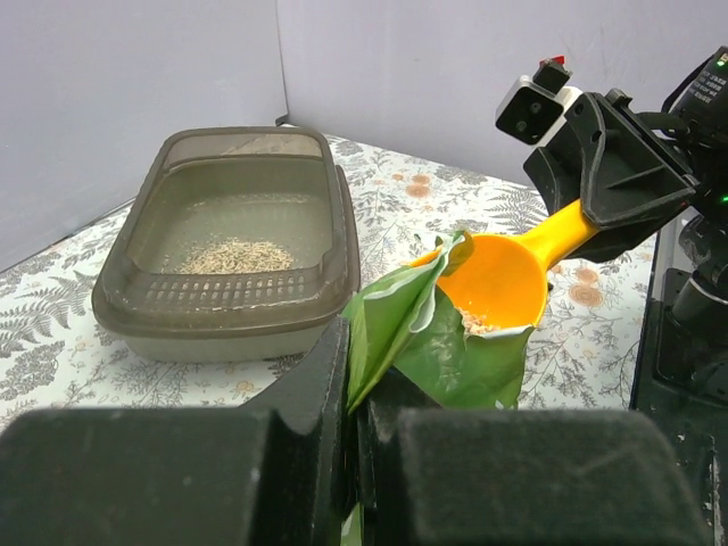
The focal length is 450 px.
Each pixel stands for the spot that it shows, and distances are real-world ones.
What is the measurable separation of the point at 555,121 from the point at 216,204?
0.486m

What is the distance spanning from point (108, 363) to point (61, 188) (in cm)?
32.1

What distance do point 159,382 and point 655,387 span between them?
1.593 ft

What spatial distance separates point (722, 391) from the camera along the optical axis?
42.1 cm

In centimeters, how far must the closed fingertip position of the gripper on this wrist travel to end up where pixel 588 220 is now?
17.0

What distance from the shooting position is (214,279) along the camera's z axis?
0.433 m

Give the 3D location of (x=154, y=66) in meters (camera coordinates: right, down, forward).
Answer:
(-0.310, -0.325, 0.682)

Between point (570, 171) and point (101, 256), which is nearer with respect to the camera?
point (570, 171)

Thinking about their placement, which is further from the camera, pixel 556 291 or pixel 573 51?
pixel 573 51

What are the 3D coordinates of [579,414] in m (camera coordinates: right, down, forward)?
(0.017, 0.010, 0.033)

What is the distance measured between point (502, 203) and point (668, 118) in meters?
0.376

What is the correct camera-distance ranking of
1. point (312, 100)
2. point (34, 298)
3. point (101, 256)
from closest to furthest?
1. point (34, 298)
2. point (101, 256)
3. point (312, 100)

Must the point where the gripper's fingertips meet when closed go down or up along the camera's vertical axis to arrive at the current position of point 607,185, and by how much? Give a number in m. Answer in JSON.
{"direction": "up", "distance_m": 0.072}

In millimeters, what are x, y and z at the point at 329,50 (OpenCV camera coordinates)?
(-49, -431, 844)

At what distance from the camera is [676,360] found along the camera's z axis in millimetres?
448

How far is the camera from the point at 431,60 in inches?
29.69

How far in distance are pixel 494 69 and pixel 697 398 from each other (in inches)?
21.42

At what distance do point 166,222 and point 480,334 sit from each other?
50.5cm

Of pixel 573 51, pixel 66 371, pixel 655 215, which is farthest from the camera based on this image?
pixel 573 51

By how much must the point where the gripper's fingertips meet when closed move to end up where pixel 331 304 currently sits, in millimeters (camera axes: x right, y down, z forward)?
(-20, 7, 265)

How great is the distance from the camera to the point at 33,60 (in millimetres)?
543

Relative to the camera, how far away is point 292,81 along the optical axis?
3.049ft

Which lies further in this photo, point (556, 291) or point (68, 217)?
point (68, 217)

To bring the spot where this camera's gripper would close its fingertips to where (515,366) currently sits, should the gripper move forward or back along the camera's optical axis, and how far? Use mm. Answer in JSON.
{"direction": "forward", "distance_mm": 78}

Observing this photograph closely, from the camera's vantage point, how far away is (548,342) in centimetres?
47.4

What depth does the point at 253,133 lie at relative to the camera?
2.012ft

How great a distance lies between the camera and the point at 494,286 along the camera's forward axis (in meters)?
0.239
